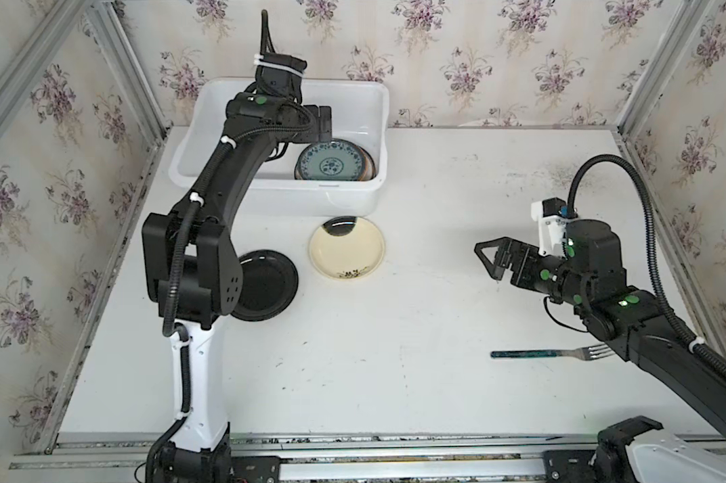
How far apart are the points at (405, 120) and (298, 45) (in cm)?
32.7
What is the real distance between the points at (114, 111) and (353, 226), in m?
0.588
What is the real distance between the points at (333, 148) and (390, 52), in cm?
26.1
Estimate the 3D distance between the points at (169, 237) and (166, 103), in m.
0.749
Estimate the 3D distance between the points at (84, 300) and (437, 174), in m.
0.773
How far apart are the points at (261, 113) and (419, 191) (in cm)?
52.4
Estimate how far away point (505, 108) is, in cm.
126.3
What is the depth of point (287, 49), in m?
1.146
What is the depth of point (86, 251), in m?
0.976
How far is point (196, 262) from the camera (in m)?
0.545
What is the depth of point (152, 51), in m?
1.147
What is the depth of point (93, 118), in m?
1.016
